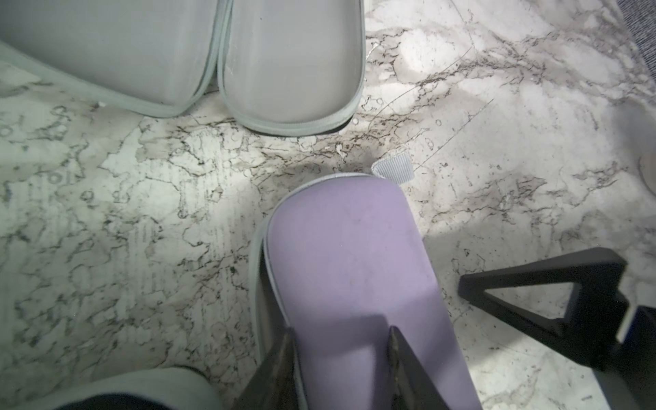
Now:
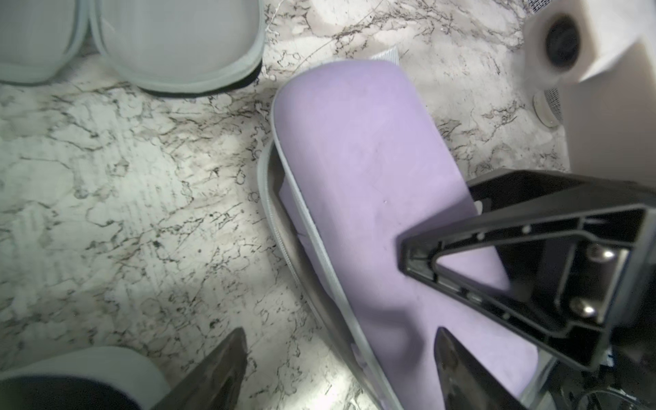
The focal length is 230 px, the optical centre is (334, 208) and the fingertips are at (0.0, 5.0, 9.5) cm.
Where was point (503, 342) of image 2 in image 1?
out of view
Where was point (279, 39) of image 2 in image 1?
[366, 84]
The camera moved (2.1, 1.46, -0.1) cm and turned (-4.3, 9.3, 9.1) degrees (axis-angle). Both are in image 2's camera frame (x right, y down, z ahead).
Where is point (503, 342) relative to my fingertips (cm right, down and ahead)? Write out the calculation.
Same point in image 1: out of view, so can't triangulate
Depth ~ 10.5 cm
Right of the camera ~ 7.7 cm
Down from the camera ~ 5.7 cm
From the fingertips = (right, down, depth) - fingertips = (7.7, 5.7, 10.5) - (0.0, 5.0, 9.5) = (7.7, 0.7, 1.0) cm
Would closing now pinch that exact spot? no
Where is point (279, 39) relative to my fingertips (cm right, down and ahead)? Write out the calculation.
Same point in image 1: (366, 84)
Lens distortion: small
Without the rotation = (366, 84) rotated by (4.3, -9.3, -9.1) degrees = (307, 60)
Shift in x = 307 - 279 = 28 px
Pixels from centre = 307 - 334 = -27 px
Depth = (focal length * move right - pixels from centre * move ahead) / shift = (230 * 2.1 - (-27) * (-0.1)) / 28 = (483 - 2.7) / 28 = 480.3 / 28 = 17.2 cm
Right of the camera ~ -4.1 cm
Down from the camera ~ -12.0 cm
From the fingertips = (right, down, depth) - fingertips = (-4.1, -12.0, 17.2) - (0.0, 5.0, 9.5) = (-4.1, -17.0, 7.7) cm
Would closing now pinch that exact spot? no
